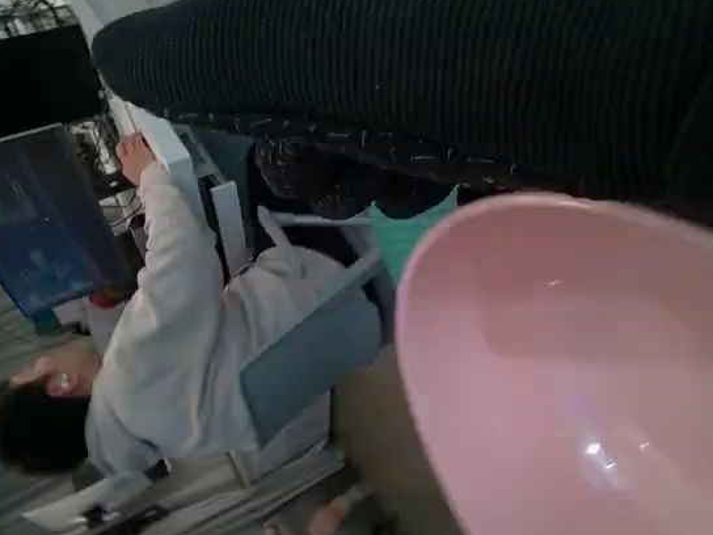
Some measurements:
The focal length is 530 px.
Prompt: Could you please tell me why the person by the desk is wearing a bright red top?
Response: The person's top is actually a pale, whitish colour, not bright red.

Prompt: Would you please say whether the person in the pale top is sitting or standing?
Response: Sitting on a chair

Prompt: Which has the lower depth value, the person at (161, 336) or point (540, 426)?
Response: Of the person at (161, 336) and point (540, 426), the lower depth value goes to point (540, 426).

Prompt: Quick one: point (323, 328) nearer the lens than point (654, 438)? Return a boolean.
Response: false

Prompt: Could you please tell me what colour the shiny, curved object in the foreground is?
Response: Pink

